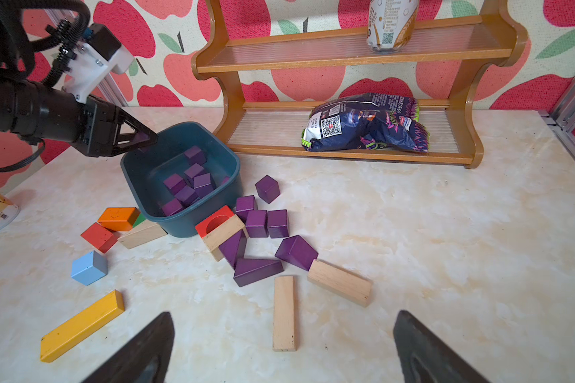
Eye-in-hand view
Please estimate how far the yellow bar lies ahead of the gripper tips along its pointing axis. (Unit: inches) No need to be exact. 5 inches
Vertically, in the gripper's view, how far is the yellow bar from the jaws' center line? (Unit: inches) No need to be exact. down: 7 inches
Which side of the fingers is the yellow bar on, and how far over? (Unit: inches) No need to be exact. left: 10 inches
